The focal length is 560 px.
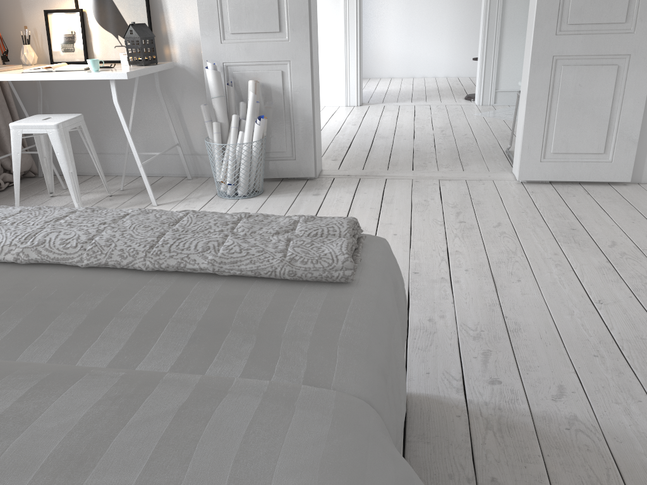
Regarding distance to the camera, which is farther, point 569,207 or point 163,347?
point 569,207

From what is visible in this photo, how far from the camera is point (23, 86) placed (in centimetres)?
388

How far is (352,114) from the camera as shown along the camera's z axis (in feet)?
19.9

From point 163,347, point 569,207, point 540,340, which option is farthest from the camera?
point 569,207

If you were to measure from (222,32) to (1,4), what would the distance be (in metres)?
1.56

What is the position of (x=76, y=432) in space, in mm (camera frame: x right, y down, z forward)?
(-301, 234, 682)

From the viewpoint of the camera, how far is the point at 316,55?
11.9ft

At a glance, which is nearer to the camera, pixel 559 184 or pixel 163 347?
pixel 163 347

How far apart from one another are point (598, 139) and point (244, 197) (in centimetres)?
216

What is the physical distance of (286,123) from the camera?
3.62m

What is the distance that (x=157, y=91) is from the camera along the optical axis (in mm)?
3668

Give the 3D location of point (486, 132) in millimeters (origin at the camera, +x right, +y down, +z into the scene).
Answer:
(1456, -969, 5016)

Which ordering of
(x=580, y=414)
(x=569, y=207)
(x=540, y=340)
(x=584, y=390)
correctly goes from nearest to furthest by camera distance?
(x=580, y=414)
(x=584, y=390)
(x=540, y=340)
(x=569, y=207)

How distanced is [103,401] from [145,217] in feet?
2.26

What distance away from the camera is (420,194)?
3.42 metres

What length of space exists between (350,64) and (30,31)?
3556 millimetres

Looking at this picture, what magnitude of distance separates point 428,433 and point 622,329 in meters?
0.90

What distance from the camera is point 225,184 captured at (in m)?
3.47

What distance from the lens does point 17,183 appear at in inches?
125

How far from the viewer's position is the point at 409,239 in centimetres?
276

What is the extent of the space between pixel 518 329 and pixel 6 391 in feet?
5.40

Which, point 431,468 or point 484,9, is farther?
point 484,9

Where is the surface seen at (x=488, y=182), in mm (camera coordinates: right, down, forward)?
(1060, -371, 3595)
